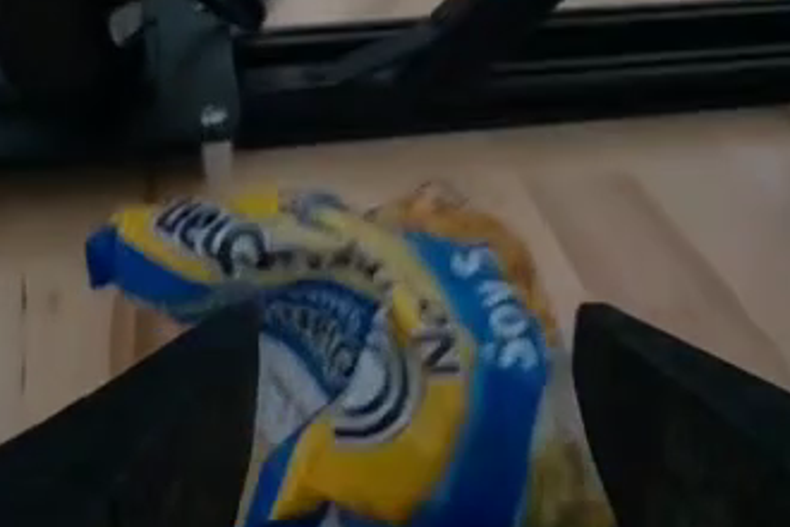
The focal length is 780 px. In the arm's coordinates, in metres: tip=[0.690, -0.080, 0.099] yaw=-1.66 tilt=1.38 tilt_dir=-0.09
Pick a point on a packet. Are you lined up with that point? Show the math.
Packet: pixel (367, 370)
Going straight down, the gripper lands at: (422, 512)
Error right in the picture ~ -0.009 m
Error up in the picture ~ 0.021 m
Picture right, in the arm's axes = (cos(yaw), sin(yaw)) = (cos(-1.66), sin(-1.66)) = (-0.089, -0.996)
Picture up, in the arm's axes = (-sin(yaw), cos(yaw)) = (0.996, -0.089)
Move = error right * picture right + error up * picture up = -0.009 * (-0.089, -0.996) + 0.021 * (0.996, -0.089) = (0.022, 0.007) m
New position = tip + move = (0.690, -0.080) + (0.022, 0.007) = (0.712, -0.073) m
Distance to move = sqrt(0.022**2 + 0.007**2) = 0.023 m
Lined up (within 0.02 m)? 0.023 >= 0.02, so no
